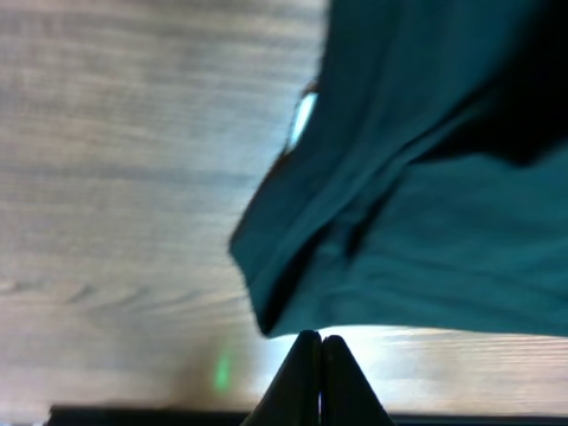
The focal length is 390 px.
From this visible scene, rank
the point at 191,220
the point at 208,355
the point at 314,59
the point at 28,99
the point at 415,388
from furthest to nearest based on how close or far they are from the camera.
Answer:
the point at 415,388, the point at 208,355, the point at 191,220, the point at 28,99, the point at 314,59

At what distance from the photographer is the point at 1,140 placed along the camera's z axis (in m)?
0.165

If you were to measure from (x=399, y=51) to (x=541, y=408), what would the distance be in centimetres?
40.4

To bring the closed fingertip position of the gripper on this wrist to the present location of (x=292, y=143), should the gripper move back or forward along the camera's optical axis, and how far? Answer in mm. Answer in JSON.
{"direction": "forward", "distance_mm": 61}

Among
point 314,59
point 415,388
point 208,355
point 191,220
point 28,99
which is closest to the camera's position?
point 314,59

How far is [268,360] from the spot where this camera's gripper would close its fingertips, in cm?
22.0

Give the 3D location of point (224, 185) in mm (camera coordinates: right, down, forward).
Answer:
(-26, -12, 174)

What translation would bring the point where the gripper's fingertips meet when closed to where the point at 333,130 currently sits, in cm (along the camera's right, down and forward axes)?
(1.0, -6.6, 5.4)

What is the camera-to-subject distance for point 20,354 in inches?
12.20

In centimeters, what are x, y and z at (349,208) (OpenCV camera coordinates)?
(3.1, -0.2, 17.8)

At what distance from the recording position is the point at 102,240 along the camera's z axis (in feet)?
0.679

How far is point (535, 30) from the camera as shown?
0.381 feet

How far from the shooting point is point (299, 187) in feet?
0.560

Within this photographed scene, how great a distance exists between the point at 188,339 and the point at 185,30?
0.216 m

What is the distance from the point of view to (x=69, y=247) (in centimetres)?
21.3

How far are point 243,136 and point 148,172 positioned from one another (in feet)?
0.154

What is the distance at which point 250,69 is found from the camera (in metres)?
0.135

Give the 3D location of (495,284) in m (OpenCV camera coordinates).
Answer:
(0.124, 0.042, 0.214)

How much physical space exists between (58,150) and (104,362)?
21.1cm

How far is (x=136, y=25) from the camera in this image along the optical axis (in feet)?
0.421

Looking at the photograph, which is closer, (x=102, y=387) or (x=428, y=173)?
(x=428, y=173)

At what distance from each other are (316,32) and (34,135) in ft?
0.389

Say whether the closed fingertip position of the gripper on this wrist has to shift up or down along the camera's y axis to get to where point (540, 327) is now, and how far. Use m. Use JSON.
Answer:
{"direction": "down", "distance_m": 0.044}

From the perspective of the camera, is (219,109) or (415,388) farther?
(415,388)

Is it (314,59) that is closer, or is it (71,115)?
(314,59)

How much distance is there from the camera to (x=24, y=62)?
14.0 cm

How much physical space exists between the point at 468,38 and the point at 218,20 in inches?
3.19
